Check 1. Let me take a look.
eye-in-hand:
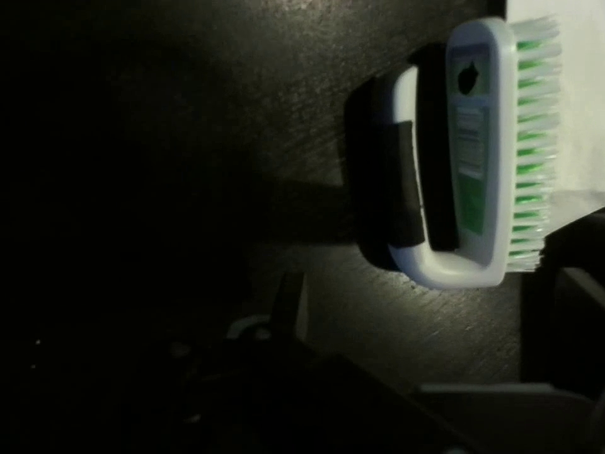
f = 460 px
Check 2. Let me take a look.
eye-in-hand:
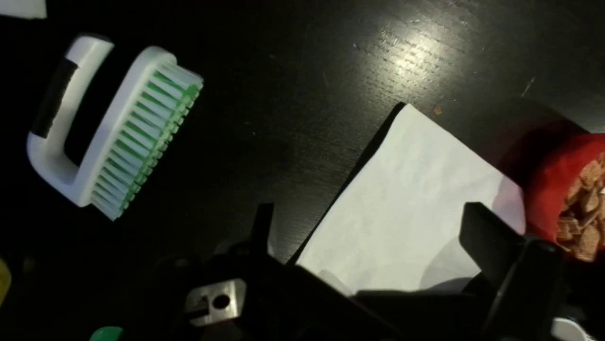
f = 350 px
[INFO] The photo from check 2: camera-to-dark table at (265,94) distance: 23.3 centimetres
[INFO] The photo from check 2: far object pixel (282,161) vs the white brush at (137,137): pixel (282,161)
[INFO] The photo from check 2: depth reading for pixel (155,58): 17.8 centimetres
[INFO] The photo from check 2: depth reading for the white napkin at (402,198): 27.9 centimetres
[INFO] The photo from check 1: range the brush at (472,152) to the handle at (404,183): 3.3 centimetres
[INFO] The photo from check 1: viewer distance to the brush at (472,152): 17.2 centimetres
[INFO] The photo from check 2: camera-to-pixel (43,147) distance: 19.8 centimetres
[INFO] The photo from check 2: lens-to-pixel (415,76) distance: 24.9 centimetres
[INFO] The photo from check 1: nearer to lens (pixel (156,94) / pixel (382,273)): pixel (156,94)
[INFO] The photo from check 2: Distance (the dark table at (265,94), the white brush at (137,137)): 8.5 centimetres
